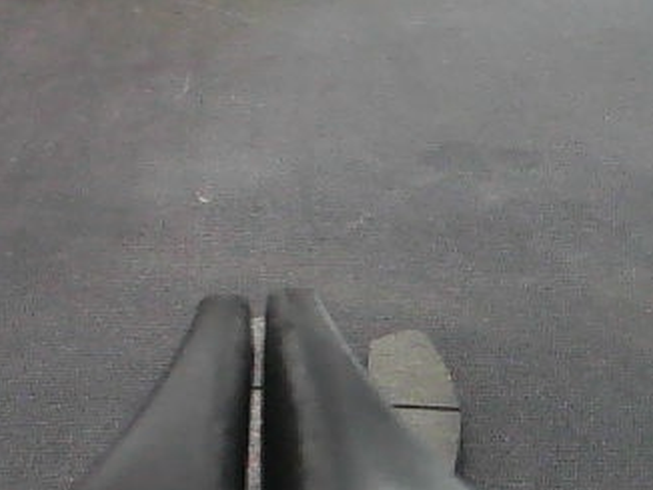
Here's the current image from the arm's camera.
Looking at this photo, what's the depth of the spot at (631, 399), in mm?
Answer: 407
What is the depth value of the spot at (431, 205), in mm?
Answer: 544
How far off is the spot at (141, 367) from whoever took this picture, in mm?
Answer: 412
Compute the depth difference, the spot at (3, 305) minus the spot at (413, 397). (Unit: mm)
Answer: 62
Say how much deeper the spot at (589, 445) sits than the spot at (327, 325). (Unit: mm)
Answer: 269
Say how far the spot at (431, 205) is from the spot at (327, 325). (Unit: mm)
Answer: 433
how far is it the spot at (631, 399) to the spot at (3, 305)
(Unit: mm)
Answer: 268
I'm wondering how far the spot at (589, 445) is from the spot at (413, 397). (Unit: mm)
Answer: 65
